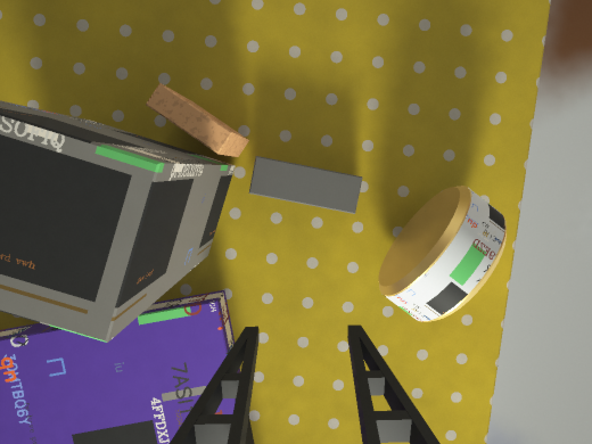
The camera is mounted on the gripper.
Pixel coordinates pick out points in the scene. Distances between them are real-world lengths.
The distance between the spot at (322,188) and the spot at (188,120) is 9.4 centimetres.
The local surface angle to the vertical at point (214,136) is 90°.
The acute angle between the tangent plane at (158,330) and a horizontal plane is 0°.
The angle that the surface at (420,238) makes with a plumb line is 0°.
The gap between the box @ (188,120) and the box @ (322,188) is 1.3 centimetres.
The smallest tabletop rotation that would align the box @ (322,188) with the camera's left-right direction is 11°.
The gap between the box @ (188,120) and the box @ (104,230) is 0.6 centimetres.
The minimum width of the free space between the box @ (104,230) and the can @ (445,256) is 11.5 centimetres.
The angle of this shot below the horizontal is 83°.
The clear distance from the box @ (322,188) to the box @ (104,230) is 1.6 centimetres.
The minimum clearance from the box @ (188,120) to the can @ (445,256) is 12.4 centimetres.
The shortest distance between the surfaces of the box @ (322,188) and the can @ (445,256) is 3.7 centimetres.
